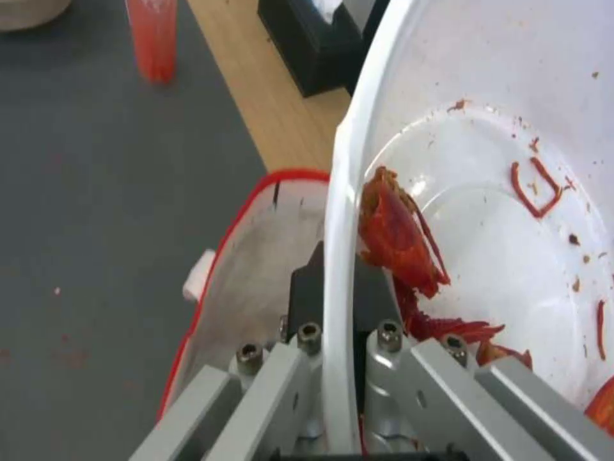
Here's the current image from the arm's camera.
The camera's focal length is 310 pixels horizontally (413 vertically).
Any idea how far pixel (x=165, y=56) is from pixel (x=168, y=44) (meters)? 0.017
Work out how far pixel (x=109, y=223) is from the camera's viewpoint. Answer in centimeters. 41.4
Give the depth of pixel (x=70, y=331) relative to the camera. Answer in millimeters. 359
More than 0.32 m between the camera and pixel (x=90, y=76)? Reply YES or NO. YES.
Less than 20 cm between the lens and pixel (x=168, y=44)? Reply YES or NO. NO.
